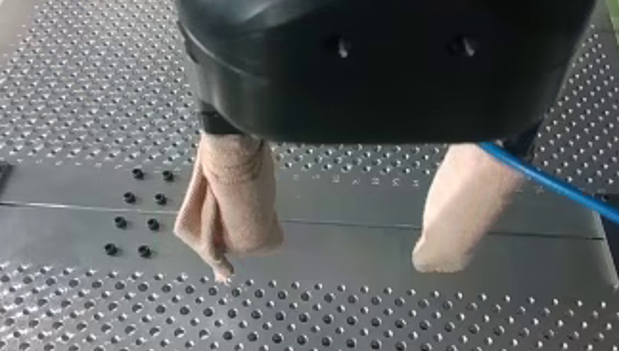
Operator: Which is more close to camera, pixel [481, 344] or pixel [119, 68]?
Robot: pixel [481, 344]
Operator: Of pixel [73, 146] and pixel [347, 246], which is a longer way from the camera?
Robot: pixel [73, 146]
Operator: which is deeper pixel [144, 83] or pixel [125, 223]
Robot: pixel [144, 83]
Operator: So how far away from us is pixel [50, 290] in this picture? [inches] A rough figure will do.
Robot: 20 in
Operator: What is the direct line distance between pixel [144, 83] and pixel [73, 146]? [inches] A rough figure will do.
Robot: 5 in
